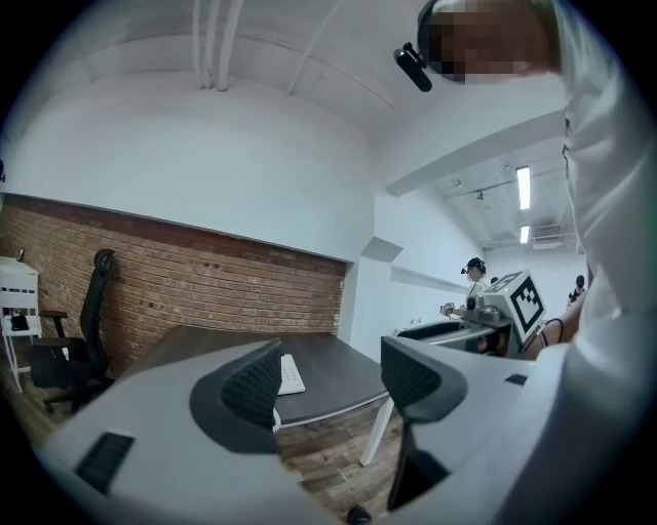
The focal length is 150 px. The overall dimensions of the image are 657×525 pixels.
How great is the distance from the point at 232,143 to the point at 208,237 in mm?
751

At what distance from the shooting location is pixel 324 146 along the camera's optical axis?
4.252 feet

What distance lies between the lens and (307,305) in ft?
4.113

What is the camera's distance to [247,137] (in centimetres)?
95.3

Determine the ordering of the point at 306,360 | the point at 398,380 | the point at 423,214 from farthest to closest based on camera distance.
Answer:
1. the point at 423,214
2. the point at 306,360
3. the point at 398,380

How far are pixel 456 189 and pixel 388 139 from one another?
1.768 m

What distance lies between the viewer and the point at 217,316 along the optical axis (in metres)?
0.916

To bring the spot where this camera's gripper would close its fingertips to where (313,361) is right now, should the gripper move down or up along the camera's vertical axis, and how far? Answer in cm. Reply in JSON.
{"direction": "down", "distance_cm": 49.2}

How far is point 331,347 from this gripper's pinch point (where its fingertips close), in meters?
1.040

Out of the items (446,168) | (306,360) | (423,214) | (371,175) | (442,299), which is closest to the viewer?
(306,360)

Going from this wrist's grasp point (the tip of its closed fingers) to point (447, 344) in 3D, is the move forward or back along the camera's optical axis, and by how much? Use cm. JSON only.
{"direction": "forward", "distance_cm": 2.8}

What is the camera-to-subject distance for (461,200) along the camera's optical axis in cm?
240.6

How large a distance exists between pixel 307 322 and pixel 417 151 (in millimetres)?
1718

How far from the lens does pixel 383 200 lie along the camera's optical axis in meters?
1.292

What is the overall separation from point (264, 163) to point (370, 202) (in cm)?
92.1

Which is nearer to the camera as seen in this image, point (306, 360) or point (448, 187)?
point (306, 360)

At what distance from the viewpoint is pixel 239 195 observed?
0.929m

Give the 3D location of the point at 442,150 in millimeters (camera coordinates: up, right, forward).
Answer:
(814, 824, 819)

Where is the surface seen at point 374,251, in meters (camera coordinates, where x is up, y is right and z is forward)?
(0.093, 0.396, 1.320)

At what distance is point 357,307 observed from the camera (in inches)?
49.44

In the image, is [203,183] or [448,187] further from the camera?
[448,187]

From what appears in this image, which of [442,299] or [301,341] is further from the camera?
[442,299]

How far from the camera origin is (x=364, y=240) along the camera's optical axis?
4.162ft

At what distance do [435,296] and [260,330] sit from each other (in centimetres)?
261.4

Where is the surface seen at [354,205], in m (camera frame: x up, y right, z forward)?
(0.539, 0.243, 1.402)

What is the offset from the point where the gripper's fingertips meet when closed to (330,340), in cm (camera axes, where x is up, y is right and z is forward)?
(-55.7, 0.1, 101.2)

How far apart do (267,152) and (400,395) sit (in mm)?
1452
